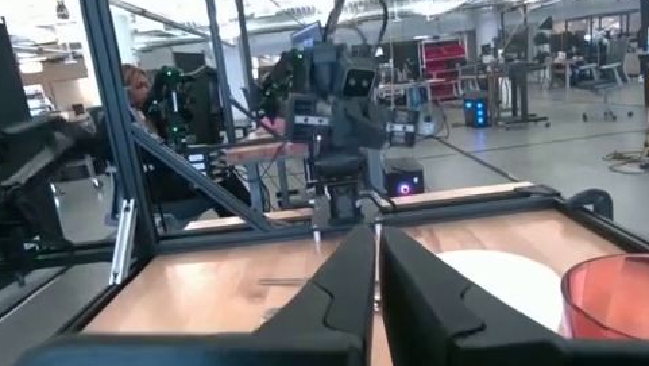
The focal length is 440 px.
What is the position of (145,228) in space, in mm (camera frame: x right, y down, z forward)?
(-336, 86, 828)

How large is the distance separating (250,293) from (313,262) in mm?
121

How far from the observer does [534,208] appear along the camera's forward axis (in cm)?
80.0

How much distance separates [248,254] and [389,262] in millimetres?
729

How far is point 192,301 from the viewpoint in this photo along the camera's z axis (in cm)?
63.8

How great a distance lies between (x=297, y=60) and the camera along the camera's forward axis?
2.088ft

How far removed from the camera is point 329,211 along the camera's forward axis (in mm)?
791

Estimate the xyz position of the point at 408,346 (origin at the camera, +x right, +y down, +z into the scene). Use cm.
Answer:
(1.6, 3.1, 8.2)

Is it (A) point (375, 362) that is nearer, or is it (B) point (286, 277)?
(A) point (375, 362)

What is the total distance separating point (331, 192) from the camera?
77.3 cm

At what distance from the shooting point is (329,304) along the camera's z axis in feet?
0.218

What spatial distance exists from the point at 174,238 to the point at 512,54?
16.079 feet

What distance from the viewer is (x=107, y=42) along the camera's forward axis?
75.0 cm

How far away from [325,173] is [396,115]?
0.176 metres

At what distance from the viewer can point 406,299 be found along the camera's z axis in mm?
82

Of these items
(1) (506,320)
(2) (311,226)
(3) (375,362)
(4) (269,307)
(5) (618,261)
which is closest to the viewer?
(1) (506,320)

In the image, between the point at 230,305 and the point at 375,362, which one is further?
the point at 230,305

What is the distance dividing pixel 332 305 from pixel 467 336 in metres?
0.020

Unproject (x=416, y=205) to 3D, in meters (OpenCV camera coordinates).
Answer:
(0.182, 0.045, 0.866)

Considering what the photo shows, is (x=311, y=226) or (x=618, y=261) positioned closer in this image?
(x=618, y=261)

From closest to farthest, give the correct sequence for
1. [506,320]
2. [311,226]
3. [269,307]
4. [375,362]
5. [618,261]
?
[506,320], [618,261], [375,362], [269,307], [311,226]

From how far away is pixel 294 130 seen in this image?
590 mm

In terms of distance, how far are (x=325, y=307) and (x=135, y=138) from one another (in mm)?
816
